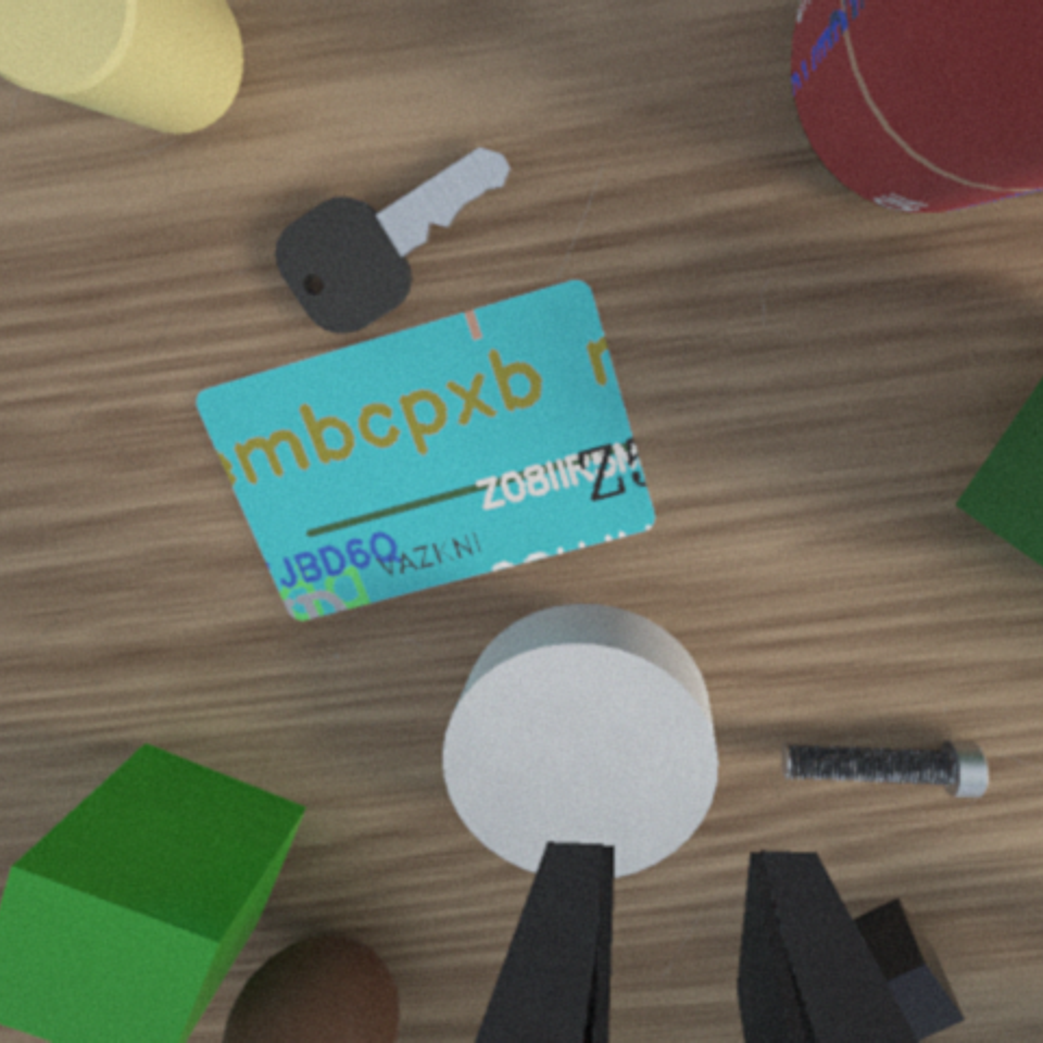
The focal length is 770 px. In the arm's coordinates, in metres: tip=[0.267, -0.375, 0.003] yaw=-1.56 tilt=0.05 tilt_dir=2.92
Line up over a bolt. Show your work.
Bolt: pixel (894, 765)
Spot straight below the gripper: (666, 717)
Error right in the picture ≈ 0.053 m
Error up in the picture ≈ -0.017 m
Picture right, in the arm's axes = (cos(yaw), sin(yaw)) = (cos(-1.56), sin(-1.56)) = (0.011, -1.000)
Picture up, in the arm's axes = (-sin(yaw), cos(yaw)) = (1.000, 0.011)
Move = error right × picture right + error up × picture up = 0.053 × (0.011, -1.000) + (-0.017) × (1.000, 0.011) = (-0.016, -0.053) m
New position = tip + move = (0.267, -0.375) + (-0.016, -0.053) = (0.251, -0.428) m
Length of the move = √((-0.016)² + (-0.053)²) = 0.055 m
Lined up to begin with (within 0.02 m)? 0.055 ≥ 0.02, so no
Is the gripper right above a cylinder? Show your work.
Cylinder: pixel (583, 739)
Spot straight below the gripper: (666, 717)
Error right in the picture ≈ -0.017 m
Error up in the picture ≈ -0.006 m
Picture right, in the arm's axes = (cos(yaw), sin(yaw)) = (cos(-1.56), sin(-1.56)) = (0.011, -1.000)
Picture up, in the arm's axes = (-sin(yaw), cos(yaw)) = (1.000, 0.011)
Move = error right × picture right + error up × picture up = -0.017 × (0.011, -1.000) + (-0.006) × (1.000, 0.011) = (-0.006, 0.017) m
New position = tip + move = (0.267, -0.375) + (-0.006, 0.017) = (0.261, -0.358) m
Length of the move = √((-0.006)² + 0.017²) = 0.018 m
Lined up (within 0.02 m)? 0.018 < 0.02, so yes
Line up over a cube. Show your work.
Cube: pixel (135, 905)
Spot straight below the gripper: (666, 717)
Error right in the picture ≈ -0.102 m
Error up in the picture ≈ -0.035 m
Picture right, in the arm's axes = (cos(yaw), sin(yaw)) = (cos(-1.56), sin(-1.56)) = (0.011, -1.000)
Picture up, in the arm's axes = (-sin(yaw), cos(yaw)) = (1.000, 0.011)
Move = error right × picture right + error up × picture up = -0.102 × (0.011, -1.000) + (-0.035) × (1.000, 0.011) = (-0.036, 0.102) m
New position = tip + move = (0.267, -0.375) + (-0.036, 0.102) = (0.231, -0.273) m
Length of the move = √((-0.036)² + 0.102²) = 0.108 m
Lined up to begin with (within 0.02 m)? 0.108 ≥ 0.02, so no
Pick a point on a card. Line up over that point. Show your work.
Card: pixel (433, 453)
Spot straight below the gripper: (666, 717)
Error right in the picture ≈ -0.051 m
Error up in the picture ≈ 0.050 m
Picture right, in the arm's axes = (cos(yaw), sin(yaw)) = (cos(-1.56), sin(-1.56)) = (0.011, -1.000)
Picture up, in the arm's axes = (-sin(yaw), cos(yaw)) = (1.000, 0.011)
Move = error right × picture right + error up × picture up = -0.051 × (0.011, -1.000) + 0.050 × (1.000, 0.011) = (0.049, 0.052) m
New position = tip + move = (0.267, -0.375) + (0.049, 0.052) = (0.316, -0.323) m
Length of the move = √(0.049² + 0.052²) = 0.071 m
Lined up to begin with (within 0.02 m)? 0.071 ≥ 0.02, so no
